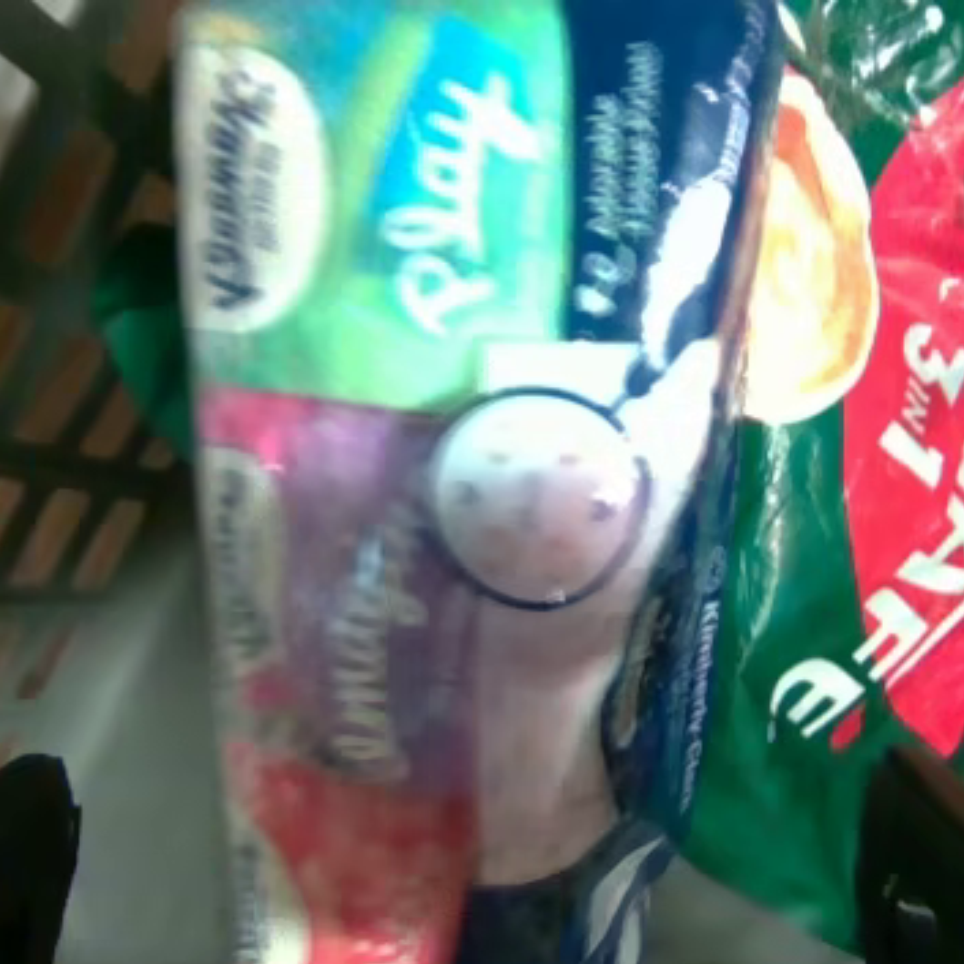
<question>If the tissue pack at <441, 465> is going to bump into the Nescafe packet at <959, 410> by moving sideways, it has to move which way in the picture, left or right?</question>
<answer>right</answer>
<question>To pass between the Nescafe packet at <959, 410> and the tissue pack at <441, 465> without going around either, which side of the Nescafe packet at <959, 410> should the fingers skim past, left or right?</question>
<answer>left</answer>
